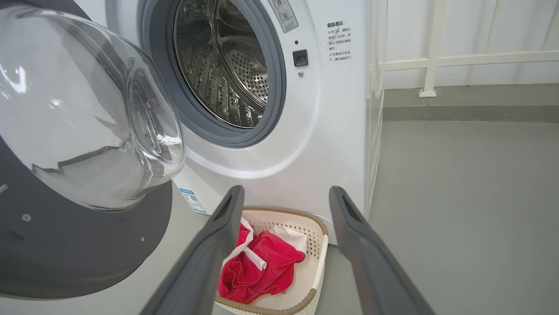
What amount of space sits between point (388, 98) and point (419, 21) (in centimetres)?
36.7

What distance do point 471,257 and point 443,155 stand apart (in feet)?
1.49

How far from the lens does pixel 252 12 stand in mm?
326

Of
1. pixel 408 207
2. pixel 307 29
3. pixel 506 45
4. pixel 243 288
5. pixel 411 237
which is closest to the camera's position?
pixel 307 29

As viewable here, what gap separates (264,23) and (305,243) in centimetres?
46.5

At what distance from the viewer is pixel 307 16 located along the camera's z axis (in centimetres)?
29.6

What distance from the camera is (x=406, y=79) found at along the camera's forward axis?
3.820 feet

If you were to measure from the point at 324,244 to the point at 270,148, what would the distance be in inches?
9.22

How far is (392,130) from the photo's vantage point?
1.04m

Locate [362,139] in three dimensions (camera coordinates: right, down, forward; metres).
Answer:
(0.142, -0.060, 0.360)

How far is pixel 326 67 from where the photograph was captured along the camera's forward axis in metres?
0.31

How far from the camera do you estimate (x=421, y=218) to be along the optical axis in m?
0.62

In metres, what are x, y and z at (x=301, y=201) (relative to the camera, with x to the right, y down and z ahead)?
(0.056, 0.064, 0.520)

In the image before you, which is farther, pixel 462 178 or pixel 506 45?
pixel 506 45

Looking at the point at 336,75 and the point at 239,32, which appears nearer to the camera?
the point at 336,75

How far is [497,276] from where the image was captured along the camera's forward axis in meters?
0.46

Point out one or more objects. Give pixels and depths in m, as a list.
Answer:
- white railing (480, 59): 0.941 m

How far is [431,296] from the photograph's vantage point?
17.98 inches
